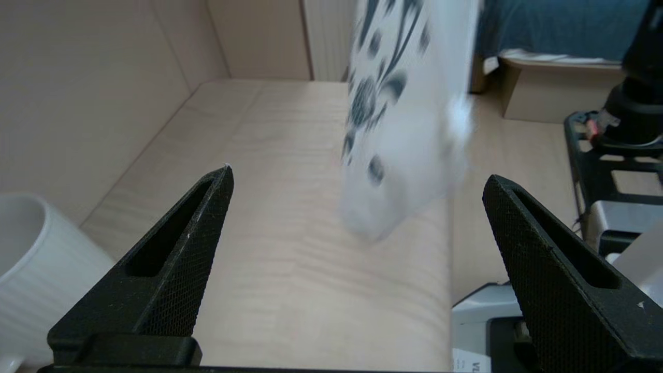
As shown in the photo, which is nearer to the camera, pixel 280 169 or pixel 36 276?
pixel 36 276

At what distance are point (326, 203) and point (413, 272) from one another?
105 millimetres

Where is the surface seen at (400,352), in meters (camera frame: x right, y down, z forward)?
(0.046, 0.111, 0.227)

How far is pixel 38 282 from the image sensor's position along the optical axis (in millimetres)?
205

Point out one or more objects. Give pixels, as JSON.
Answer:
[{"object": "bag", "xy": [403, 124]}]

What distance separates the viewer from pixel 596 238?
0.451 meters

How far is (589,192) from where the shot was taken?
1.613 ft

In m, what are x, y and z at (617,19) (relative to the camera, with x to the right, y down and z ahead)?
(0.910, -0.544, 1.062)

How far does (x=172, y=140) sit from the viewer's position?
1.362ft

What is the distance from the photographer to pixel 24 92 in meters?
0.279

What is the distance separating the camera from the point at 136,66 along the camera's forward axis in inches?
15.24

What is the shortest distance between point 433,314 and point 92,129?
0.369 metres

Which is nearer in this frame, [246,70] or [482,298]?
[246,70]

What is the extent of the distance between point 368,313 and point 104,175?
31.3 centimetres

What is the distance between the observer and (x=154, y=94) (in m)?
0.416

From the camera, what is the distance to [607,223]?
44.9cm

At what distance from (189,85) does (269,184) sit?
0.238m

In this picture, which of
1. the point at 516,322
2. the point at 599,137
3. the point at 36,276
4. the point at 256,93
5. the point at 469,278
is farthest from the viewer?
the point at 469,278
